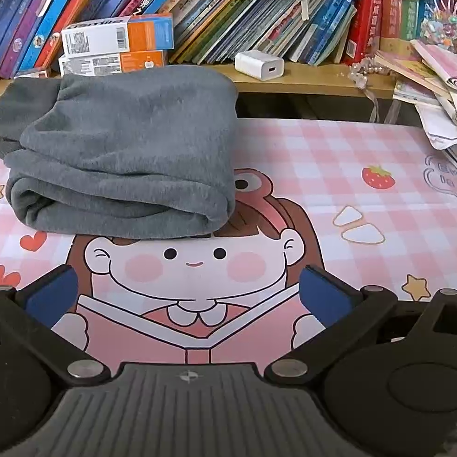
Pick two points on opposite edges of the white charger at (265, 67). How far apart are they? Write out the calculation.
Actual span ≈ 6.7 cm
Endpoints: (234, 57), (283, 73)
Span in pixels = √((283 − 234)² + (73 − 57)²) = 52 px
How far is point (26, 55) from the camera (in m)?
0.475
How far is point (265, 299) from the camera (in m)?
0.221
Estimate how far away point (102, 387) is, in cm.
5.1
